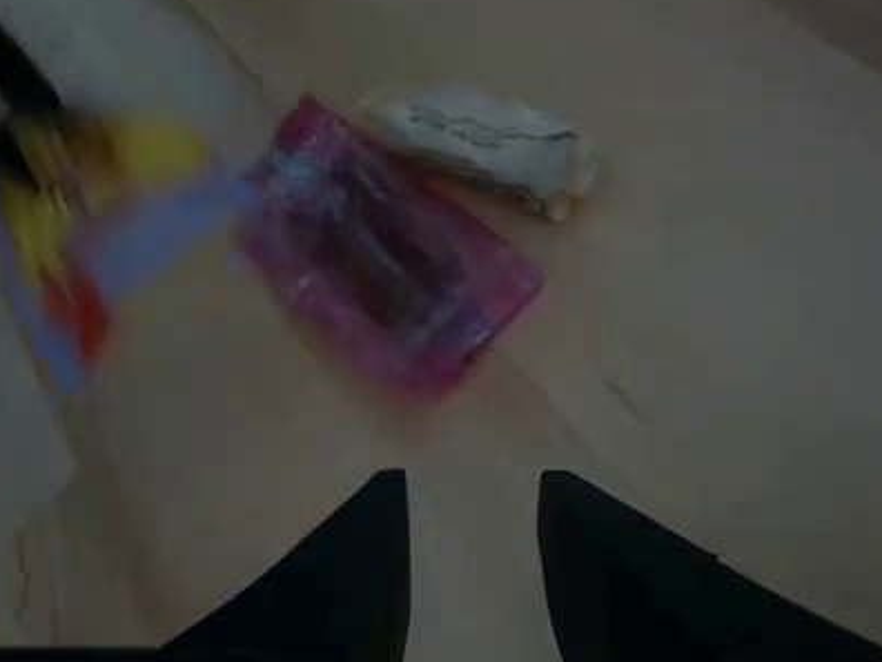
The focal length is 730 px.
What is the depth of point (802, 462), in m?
0.159
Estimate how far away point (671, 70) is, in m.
0.196
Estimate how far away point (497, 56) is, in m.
0.222
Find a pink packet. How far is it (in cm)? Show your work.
Location: (377, 257)
Edge pixels: (318, 329), (425, 186)
Size in the image = sqrt((425 - 318)**2 + (329 - 186)**2) = 179 px
Real size ~ 5.3 cm
Distance from the camera = focal length * real size / size in the image = 730 * 5.3 / 179 = 21.6 cm
